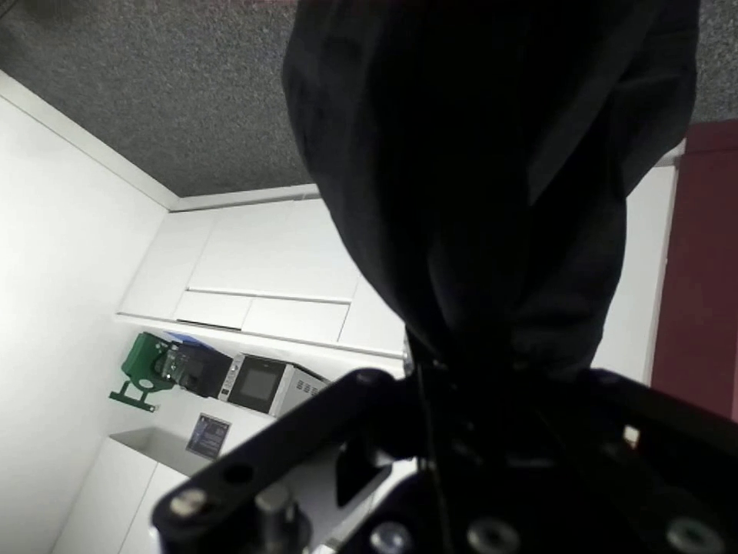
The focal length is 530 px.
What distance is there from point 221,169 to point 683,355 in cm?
236.4

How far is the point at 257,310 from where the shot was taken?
2.384m

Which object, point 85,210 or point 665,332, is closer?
point 665,332

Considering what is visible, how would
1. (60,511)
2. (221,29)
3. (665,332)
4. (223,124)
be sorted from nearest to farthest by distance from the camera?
1. (665,332)
2. (221,29)
3. (223,124)
4. (60,511)

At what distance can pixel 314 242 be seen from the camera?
2.375 metres

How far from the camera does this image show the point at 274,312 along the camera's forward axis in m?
2.307

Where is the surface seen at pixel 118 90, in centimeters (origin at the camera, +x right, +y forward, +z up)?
(-119.5, 245.8, 88.8)

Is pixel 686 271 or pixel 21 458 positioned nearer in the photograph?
pixel 686 271

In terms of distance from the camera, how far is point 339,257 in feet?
7.330

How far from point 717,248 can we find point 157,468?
8.597 ft

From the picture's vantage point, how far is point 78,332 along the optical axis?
2970 mm

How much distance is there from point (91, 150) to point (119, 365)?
1.293 meters

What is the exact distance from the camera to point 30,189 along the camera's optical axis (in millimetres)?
2753

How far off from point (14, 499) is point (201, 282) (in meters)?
1.530

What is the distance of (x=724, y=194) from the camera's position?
4.847 ft

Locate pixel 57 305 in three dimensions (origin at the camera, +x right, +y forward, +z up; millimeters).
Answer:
(-1743, 2876, -161)

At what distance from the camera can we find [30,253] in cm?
276.2

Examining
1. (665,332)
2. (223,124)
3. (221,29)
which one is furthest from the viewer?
(223,124)

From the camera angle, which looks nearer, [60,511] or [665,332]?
[665,332]

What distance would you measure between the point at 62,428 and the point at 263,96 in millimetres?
2195

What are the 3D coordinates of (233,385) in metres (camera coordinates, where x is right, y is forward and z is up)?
(-0.657, 2.519, -0.526)

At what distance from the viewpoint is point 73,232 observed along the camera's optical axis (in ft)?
9.624

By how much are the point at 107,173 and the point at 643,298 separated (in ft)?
9.485
